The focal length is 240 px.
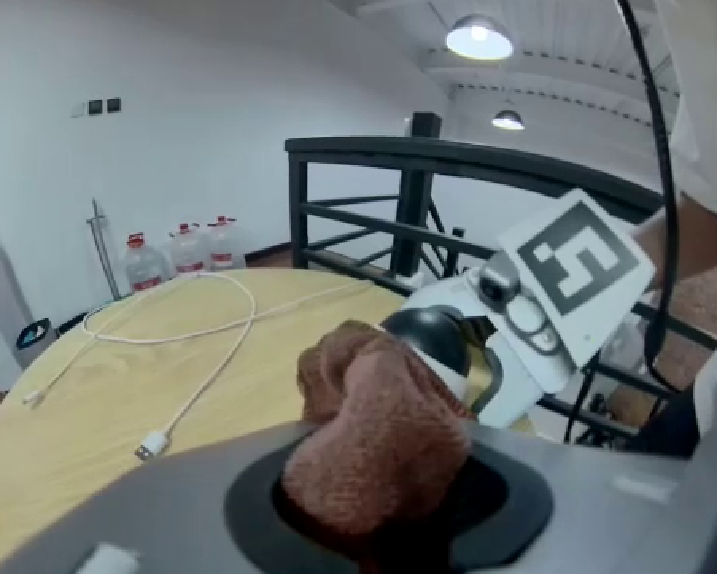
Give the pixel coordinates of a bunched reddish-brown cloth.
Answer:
[377,433]

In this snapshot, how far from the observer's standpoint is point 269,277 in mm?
402

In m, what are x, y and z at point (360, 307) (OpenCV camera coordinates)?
(0.002, 0.029, 0.340)

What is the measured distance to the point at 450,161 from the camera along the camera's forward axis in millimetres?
460

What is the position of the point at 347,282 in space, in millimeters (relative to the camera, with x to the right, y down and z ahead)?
(-19, -8, 406)

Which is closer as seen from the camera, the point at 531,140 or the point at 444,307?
the point at 444,307

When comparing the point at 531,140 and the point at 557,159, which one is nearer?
the point at 557,159

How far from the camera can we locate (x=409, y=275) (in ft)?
5.693

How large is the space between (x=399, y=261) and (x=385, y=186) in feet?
6.003

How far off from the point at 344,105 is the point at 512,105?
11.695 feet

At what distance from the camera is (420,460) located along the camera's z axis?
0.202ft

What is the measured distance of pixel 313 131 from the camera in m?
2.048

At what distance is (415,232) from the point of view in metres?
0.590

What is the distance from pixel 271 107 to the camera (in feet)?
5.376

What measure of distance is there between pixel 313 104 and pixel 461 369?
253.5cm

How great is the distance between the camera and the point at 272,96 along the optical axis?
1.602m

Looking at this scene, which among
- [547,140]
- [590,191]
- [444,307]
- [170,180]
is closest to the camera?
[444,307]

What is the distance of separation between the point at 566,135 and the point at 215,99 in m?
5.229
